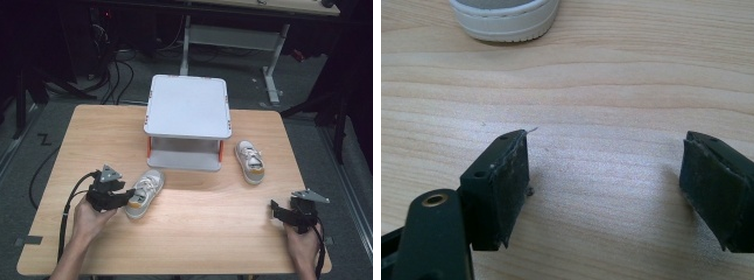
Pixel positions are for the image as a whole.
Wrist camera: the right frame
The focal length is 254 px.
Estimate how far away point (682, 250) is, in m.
0.094
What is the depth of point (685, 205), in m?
0.102
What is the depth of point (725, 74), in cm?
13.6
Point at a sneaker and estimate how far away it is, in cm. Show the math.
Location: (504, 20)
Opposite edges: (458, 21), (553, 21)
Apparent span = 553 - 458 = 95 px
True span ≈ 5.0 cm
Distance = focal length · true span / apparent span = 254 · 5.0 / 95 = 13.4 cm
